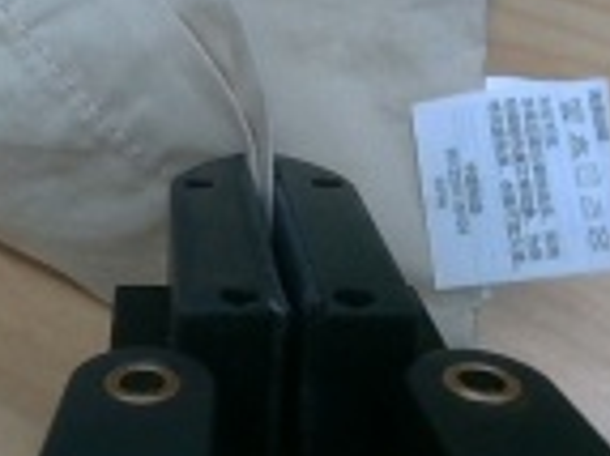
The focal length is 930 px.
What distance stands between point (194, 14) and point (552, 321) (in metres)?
0.078

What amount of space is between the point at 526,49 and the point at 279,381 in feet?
0.422

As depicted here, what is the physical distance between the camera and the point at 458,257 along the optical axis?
13.8 centimetres

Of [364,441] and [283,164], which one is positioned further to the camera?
[283,164]

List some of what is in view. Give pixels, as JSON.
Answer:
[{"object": "white care label", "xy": [522, 181]}]

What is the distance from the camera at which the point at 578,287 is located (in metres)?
0.165

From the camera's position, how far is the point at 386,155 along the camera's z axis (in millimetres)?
153

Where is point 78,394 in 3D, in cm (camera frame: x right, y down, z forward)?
(-1.7, 1.3, 7.0)

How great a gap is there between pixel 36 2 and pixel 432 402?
79 mm

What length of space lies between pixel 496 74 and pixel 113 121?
0.091 metres

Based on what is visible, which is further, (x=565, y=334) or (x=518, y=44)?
(x=518, y=44)

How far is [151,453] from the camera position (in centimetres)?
6.5

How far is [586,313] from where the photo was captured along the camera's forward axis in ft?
0.533

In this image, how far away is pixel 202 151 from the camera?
12.6 centimetres

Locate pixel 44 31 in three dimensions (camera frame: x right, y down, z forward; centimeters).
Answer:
(-3.5, -2.6, 12.0)

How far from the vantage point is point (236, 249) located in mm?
90

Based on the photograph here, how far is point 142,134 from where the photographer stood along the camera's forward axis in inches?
4.87

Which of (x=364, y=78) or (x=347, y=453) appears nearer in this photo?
(x=347, y=453)
